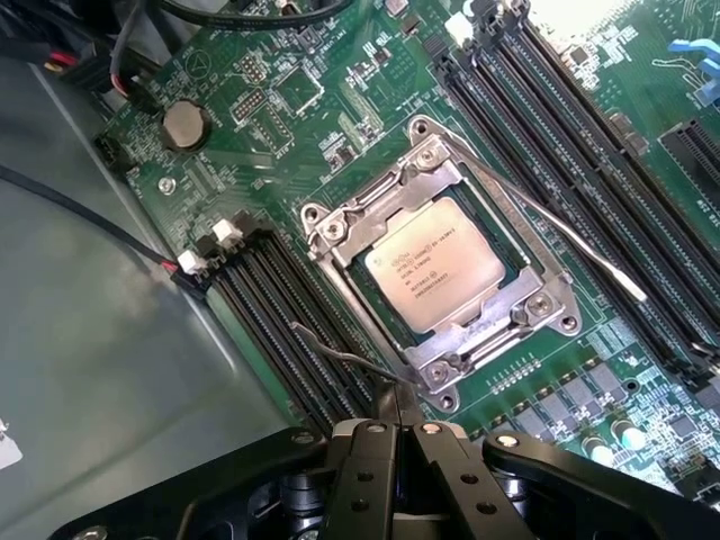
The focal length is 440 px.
Camera-to-cpu seen at [433, 267] range? (Unit: cm)
Answer:
The estimated depth of the cpu seen at [433, 267] from the camera is 16.7cm.
From where this photo was taken, how far away is the spot at pixel [712, 350]? (Unit: cm)
Answer:
From the viewpoint of this photo, the spot at pixel [712, 350] is 15.0cm away.
What's the depth of the spot at pixel [25, 392] in this frame? (Unit: cm)
Answer:
Seen from the camera, the spot at pixel [25, 392] lies at a depth of 11.0cm.
